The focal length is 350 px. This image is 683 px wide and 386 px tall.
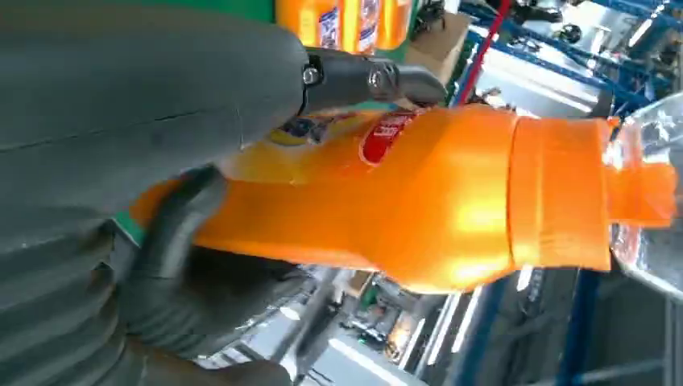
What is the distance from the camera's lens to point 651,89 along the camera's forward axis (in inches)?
93.70

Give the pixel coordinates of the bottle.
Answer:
(419, 201)
